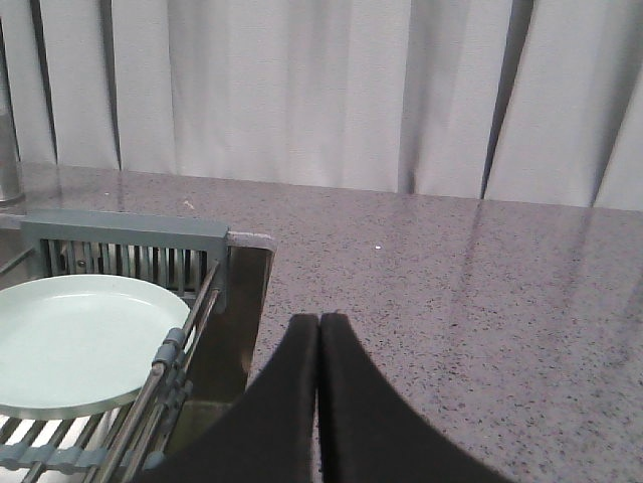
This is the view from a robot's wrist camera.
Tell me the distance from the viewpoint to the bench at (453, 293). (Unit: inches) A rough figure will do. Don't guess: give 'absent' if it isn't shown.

15

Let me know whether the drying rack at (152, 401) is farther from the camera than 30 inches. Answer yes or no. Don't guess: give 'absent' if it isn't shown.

no

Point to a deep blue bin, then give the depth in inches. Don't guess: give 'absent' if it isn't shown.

absent

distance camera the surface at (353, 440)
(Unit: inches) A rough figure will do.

3

